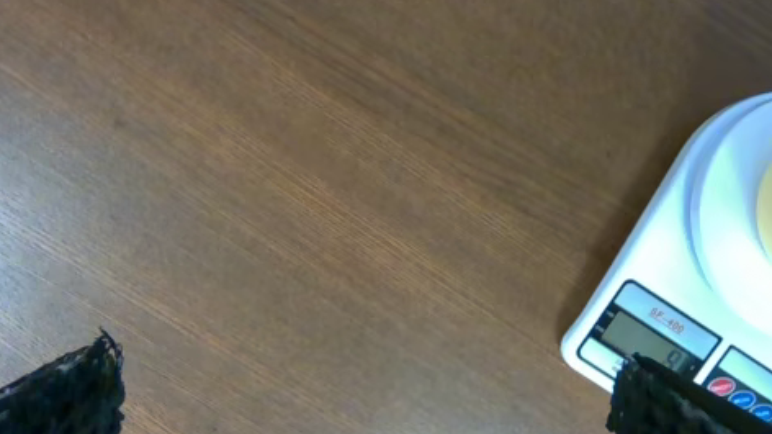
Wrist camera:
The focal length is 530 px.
<question>Looking down the gripper's axis, how far ahead of the tips is the scale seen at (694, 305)?
a. 37.3 centimetres
b. 17.8 centimetres</question>
<answer>b. 17.8 centimetres</answer>
<question>Compared with the jaws, is the scale on the left or the right?
a. left
b. right</question>
<answer>b. right</answer>
